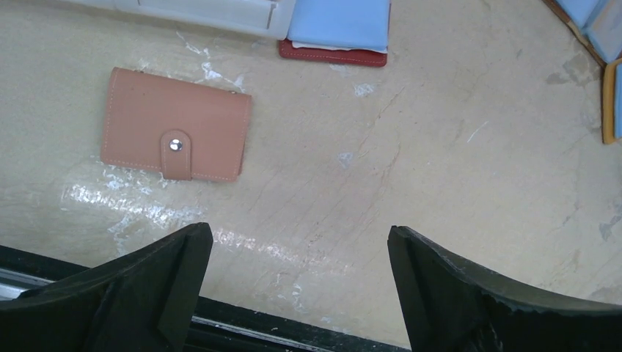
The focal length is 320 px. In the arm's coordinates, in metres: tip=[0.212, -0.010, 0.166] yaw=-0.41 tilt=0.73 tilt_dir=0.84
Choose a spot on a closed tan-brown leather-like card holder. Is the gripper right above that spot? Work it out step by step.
Closed tan-brown leather-like card holder: pixel (176, 125)
Spot straight below the gripper: (260, 177)
Error right in the image ≈ -0.068 m
Error up in the image ≈ 0.049 m
Image right, in the arm's axes = (cos(yaw), sin(yaw)) = (cos(-0.41), sin(-0.41)) = (0.917, -0.399)
Image up, in the arm's axes = (-sin(yaw), cos(yaw)) = (0.399, 0.917)
Move = error right × image right + error up × image up = -0.068 × (0.917, -0.399) + 0.049 × (0.399, 0.917) = (-0.043, 0.072) m
New position = tip + move = (0.212, -0.010) + (-0.043, 0.072) = (0.169, 0.062) m
Length of the move = √((-0.043)² + 0.072²) = 0.084 m
Lined up (within 0.02 m)? 0.084 ≥ 0.02, so no
